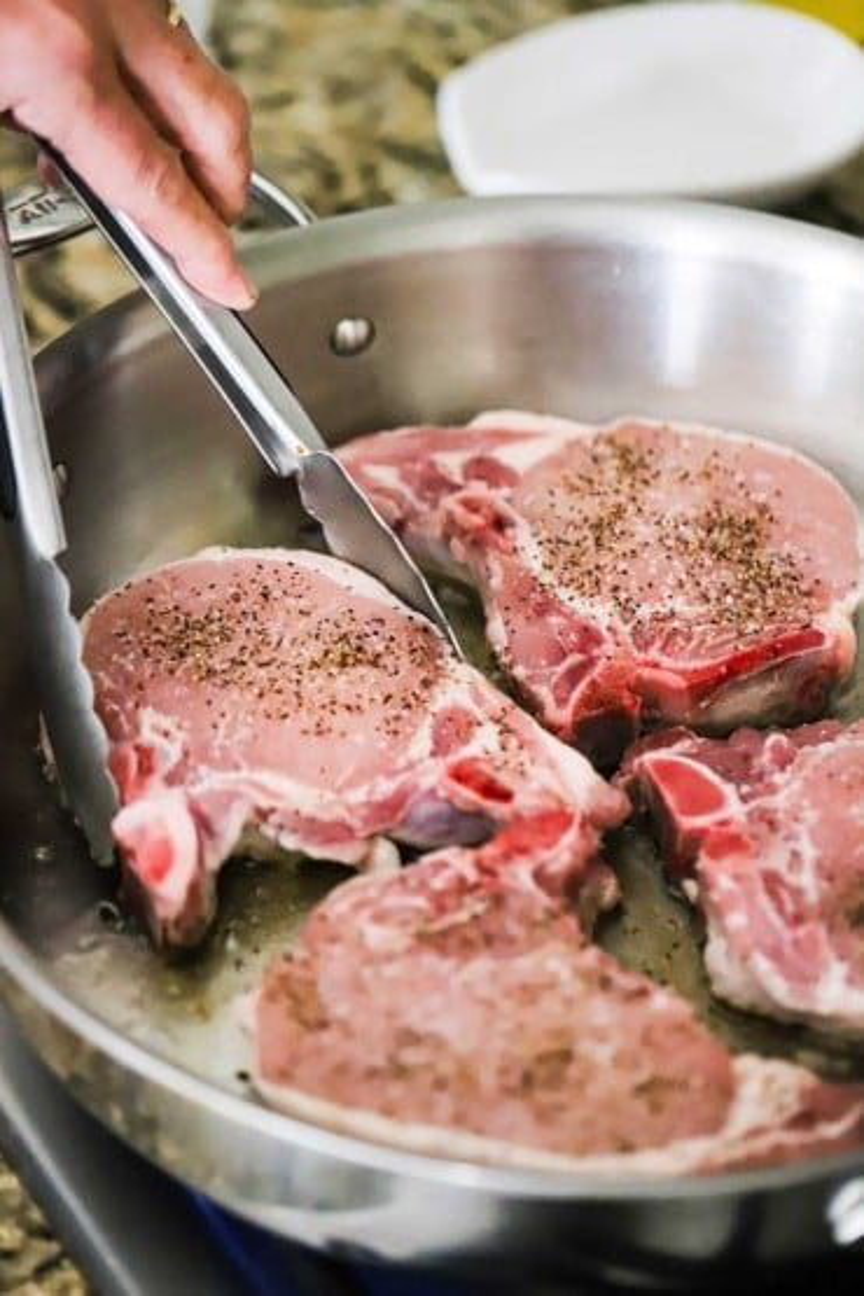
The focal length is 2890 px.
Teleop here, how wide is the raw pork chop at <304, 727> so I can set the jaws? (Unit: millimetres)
98 mm
